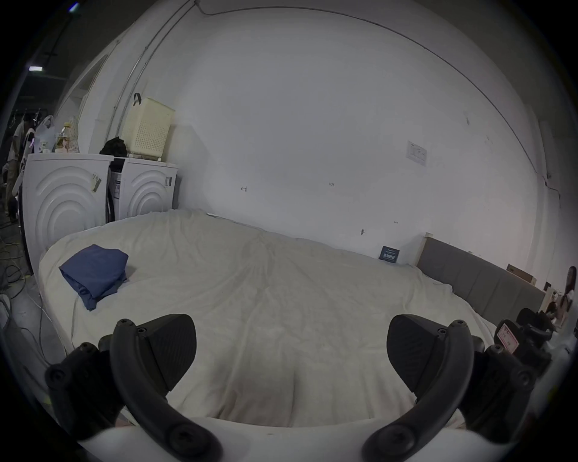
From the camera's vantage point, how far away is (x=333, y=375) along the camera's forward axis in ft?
0.854

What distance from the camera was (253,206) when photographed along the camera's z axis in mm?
1306

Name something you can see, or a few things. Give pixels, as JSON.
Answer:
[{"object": "blue shirt", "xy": [94, 272]}]

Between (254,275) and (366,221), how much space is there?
102.6cm

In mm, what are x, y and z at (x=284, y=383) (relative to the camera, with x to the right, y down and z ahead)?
(-10, 274, 230)

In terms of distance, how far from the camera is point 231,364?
0.791 ft

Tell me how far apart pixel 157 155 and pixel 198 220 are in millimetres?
805

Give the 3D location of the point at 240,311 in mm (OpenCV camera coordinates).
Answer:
(-120, 198, 386)

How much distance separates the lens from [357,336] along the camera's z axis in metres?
0.388

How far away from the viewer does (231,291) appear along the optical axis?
45.3cm

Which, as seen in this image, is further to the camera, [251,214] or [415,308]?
[251,214]

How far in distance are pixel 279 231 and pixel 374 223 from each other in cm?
75.8

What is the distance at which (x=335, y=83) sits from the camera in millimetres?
1047

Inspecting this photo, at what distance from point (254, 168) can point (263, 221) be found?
0.420m

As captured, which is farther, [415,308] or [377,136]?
[377,136]

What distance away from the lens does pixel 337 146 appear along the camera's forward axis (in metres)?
1.168

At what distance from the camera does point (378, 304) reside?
0.549m

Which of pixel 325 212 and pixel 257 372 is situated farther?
pixel 325 212
